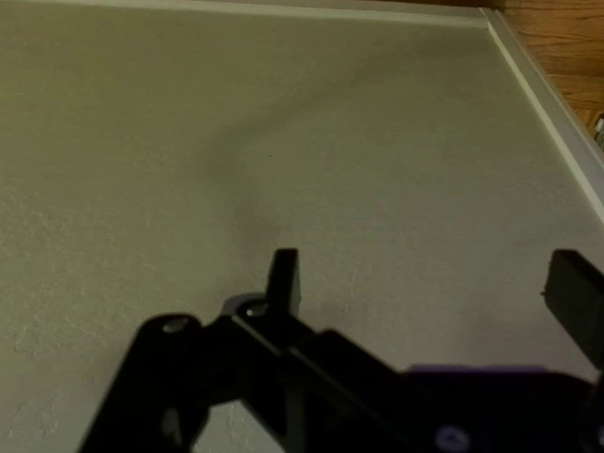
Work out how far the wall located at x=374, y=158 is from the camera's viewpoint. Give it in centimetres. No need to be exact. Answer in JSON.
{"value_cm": 65}
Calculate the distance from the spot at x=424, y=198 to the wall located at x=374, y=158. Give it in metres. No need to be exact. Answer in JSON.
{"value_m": 0.10}
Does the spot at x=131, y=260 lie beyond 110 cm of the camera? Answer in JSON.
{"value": false}
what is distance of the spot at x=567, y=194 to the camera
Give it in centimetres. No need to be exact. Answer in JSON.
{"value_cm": 60}
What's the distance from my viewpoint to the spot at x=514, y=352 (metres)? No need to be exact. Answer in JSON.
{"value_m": 0.43}
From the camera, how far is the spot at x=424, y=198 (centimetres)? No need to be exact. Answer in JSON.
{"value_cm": 59}
